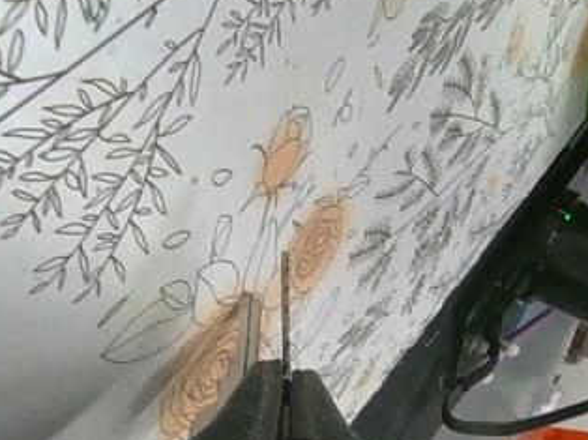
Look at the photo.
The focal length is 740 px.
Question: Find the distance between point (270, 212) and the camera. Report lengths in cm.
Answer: 16.9 centimeters.

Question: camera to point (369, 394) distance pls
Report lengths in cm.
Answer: 28.9 centimeters.

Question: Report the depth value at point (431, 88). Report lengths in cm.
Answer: 21.7 centimeters.

